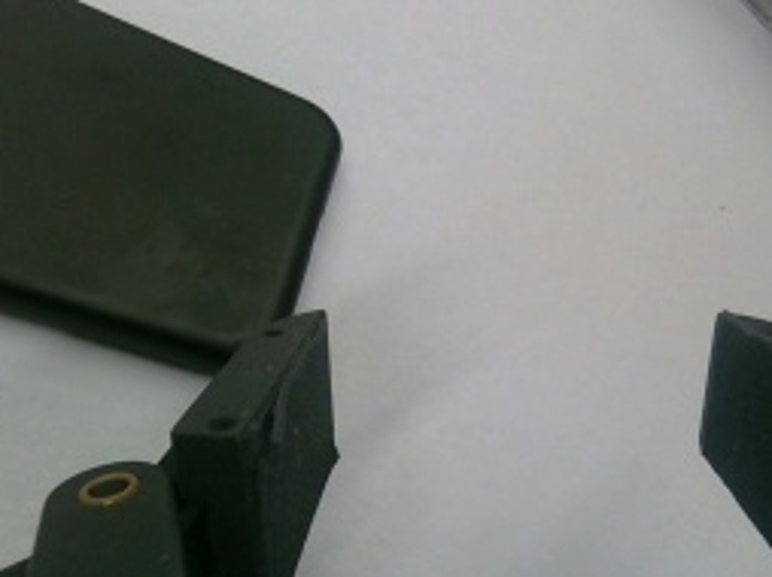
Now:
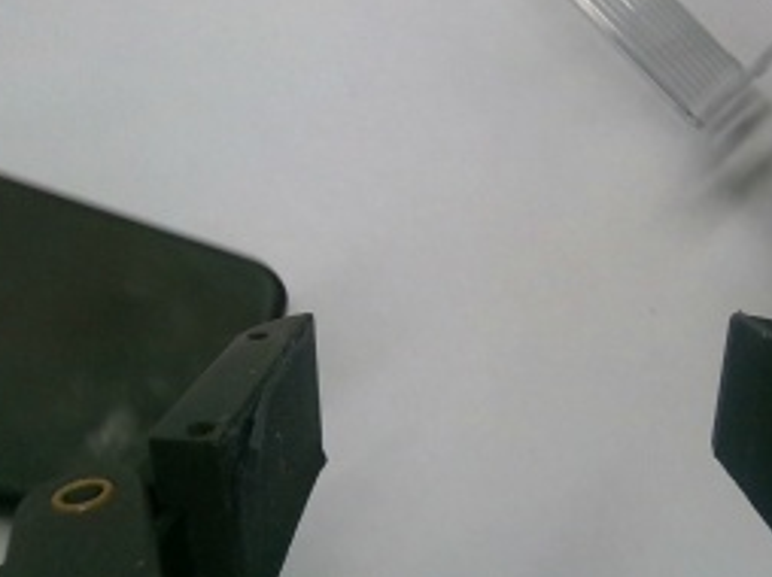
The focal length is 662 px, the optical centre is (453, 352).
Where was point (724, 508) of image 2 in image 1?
out of view
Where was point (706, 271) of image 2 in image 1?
out of view
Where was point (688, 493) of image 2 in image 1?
hidden
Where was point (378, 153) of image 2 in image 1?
[438, 22]
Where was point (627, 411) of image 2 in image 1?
[694, 303]
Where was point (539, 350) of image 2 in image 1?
[602, 232]
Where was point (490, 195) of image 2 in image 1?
[555, 76]
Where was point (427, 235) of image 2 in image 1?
[487, 106]
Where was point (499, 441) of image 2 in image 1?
[559, 316]
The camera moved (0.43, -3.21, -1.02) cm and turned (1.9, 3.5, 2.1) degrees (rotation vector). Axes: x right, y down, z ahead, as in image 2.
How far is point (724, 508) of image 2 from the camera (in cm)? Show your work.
In image 1: out of view, so can't triangulate
Depth ~ 23.3 cm
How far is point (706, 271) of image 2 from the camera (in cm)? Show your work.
In image 1: out of view, so can't triangulate
Depth ~ 29.0 cm
